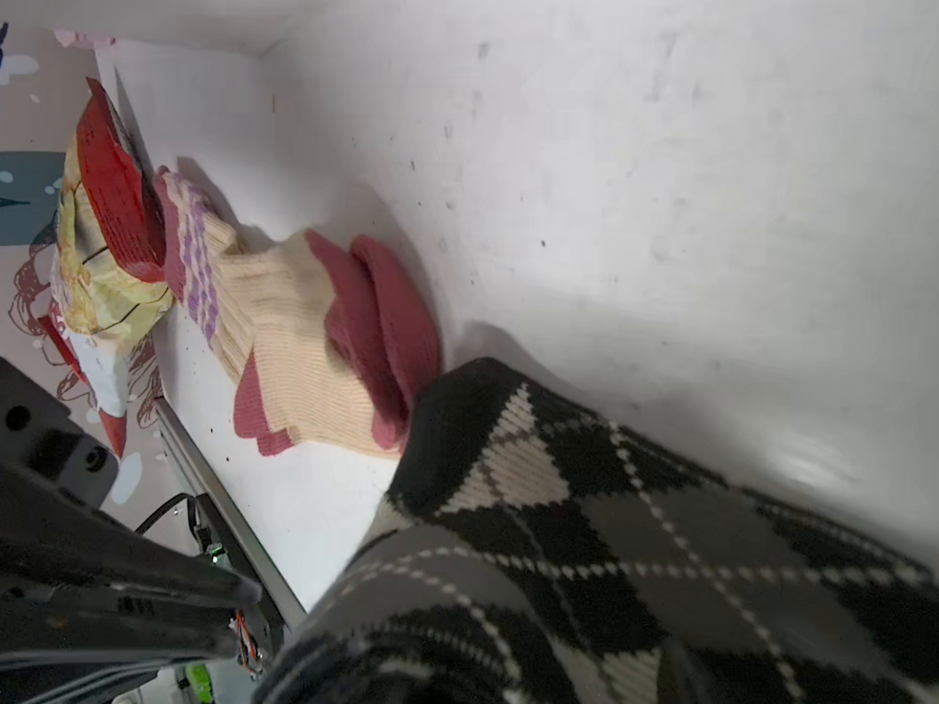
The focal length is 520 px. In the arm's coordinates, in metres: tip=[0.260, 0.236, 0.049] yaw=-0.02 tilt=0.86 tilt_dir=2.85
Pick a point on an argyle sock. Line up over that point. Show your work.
Argyle sock: at (685, 554)
Going straight down, the gripper lands at: (653, 574)
Offset right in the image ≈ 0.015 m
Offset up in the image ≈ 0.017 m
Image right, in the arm's axes = (cos(yaw), sin(yaw)) = (cos(-0.02), sin(-0.02)) = (1.000, -0.020)
Image up, in the arm's axes = (-sin(yaw), cos(yaw)) = (0.020, 1.000)
Move = offset right × image right + offset up × image up = 0.015 × (1.000, -0.020) + 0.017 × (0.020, 1.000) = (0.015, 0.017) m
Target = tip + move = (0.260, 0.236) + (0.015, 0.017) = (0.275, 0.253) m
Length of the move = √(0.015² + 0.017²) = 0.023 m
Lined up already (within 0.02 m)? 0.023 ≥ 0.02, so no
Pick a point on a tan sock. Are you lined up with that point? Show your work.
Tan sock: at (294, 331)
Going straight down, the gripper lands at: (653, 574)
Offset right in the image ≈ -0.173 m
Offset up in the image ≈ 0.031 m
Image right, in the arm's axes = (cos(yaw), sin(yaw)) = (cos(-0.02), sin(-0.02)) = (1.000, -0.020)
Image up, in the arm's axes = (-sin(yaw), cos(yaw)) = (0.020, 1.000)
Move = offset right × image right + offset up × image up = -0.173 × (1.000, -0.020) + 0.031 × (0.020, 1.000) = (-0.172, 0.034) m
Target = tip + move = (0.260, 0.236) + (-0.172, 0.034) = (0.088, 0.270) m
Length of the move = √((-0.172)² + 0.034²) = 0.175 m
Lined up (within 0.02 m)? 0.175 ≥ 0.02, so no
